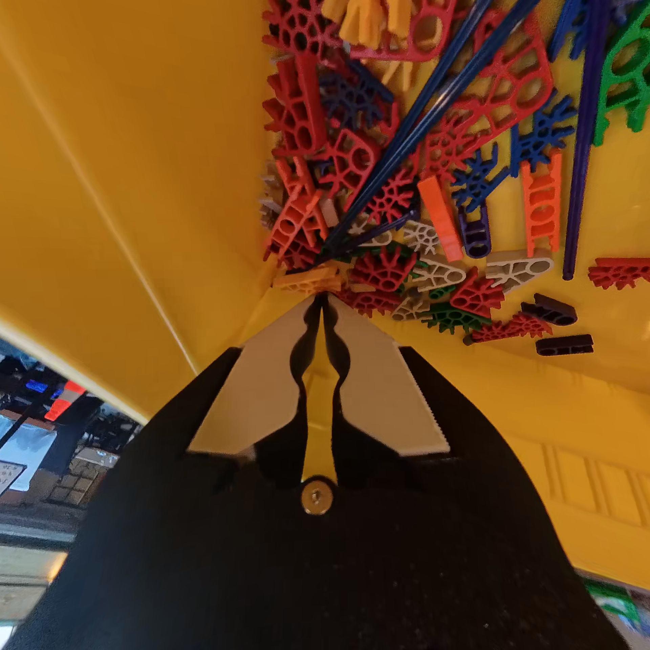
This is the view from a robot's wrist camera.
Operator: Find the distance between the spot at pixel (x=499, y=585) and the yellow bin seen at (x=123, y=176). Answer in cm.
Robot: 9.6 cm
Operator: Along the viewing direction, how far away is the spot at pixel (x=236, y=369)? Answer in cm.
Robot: 8.7 cm
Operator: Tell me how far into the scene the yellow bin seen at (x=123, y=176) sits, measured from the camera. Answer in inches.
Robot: 2.1 in
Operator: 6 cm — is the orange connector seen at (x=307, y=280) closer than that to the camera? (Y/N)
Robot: N
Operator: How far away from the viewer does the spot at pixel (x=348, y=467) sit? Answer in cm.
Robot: 12.0 cm
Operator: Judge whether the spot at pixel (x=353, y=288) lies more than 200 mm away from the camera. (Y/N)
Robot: N
